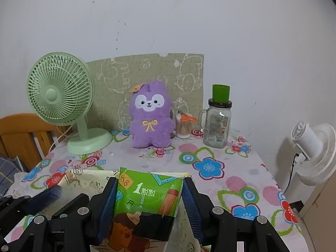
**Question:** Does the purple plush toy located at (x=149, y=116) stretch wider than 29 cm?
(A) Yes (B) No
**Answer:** B

